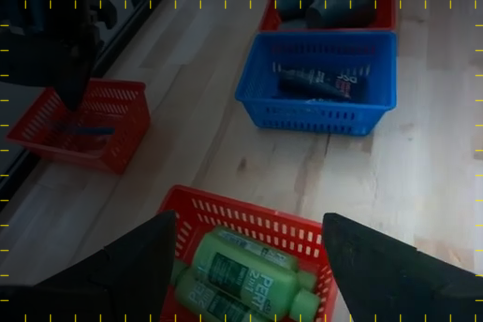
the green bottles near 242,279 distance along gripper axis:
8.2 centimetres
